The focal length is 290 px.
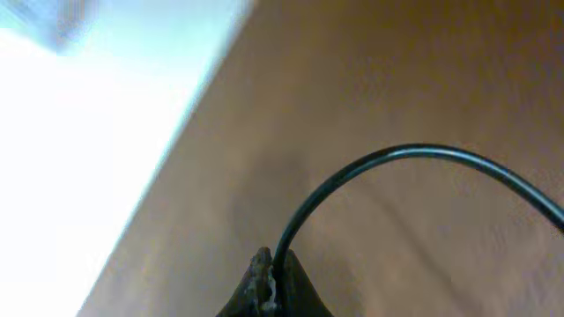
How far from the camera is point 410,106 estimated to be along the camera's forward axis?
0.169 metres

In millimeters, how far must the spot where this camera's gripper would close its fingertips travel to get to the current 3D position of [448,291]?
88

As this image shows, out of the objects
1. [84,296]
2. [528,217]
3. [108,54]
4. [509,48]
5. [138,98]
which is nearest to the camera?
[528,217]

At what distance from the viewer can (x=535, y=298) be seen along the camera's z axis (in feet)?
0.367

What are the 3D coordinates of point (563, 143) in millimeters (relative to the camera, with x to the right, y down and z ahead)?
(122, -6, 122)

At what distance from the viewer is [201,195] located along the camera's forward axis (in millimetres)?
267

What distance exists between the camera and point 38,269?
316mm

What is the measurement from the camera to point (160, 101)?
1.074 feet

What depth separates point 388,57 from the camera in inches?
7.48

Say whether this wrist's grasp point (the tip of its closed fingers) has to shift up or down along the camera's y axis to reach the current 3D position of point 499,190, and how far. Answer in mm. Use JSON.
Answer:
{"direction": "up", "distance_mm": 20}

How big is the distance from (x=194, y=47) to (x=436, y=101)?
0.875ft

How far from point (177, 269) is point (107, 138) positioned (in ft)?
0.536

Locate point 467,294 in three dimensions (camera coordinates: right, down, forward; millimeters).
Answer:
(83, 60, 125)

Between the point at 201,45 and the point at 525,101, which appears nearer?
the point at 525,101

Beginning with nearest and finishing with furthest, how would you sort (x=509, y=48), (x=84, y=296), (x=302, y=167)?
1. (x=509, y=48)
2. (x=302, y=167)
3. (x=84, y=296)

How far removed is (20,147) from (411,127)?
1.097 feet

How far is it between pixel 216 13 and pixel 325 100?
0.652ft

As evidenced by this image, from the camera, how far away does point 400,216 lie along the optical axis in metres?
0.153

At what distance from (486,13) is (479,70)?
37 mm

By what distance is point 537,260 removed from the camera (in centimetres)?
11.5

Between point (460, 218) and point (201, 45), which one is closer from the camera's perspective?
point (460, 218)

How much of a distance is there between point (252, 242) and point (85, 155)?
0.217 m

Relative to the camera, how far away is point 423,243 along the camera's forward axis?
0.142 m

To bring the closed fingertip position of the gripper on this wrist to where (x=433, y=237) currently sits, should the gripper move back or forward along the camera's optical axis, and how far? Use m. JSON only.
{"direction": "forward", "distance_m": 0.045}

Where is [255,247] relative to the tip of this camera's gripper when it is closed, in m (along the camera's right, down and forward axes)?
(-0.017, 0.030, 0.112)

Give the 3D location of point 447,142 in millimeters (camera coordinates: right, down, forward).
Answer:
(89, -8, 150)

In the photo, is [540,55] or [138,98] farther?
[138,98]
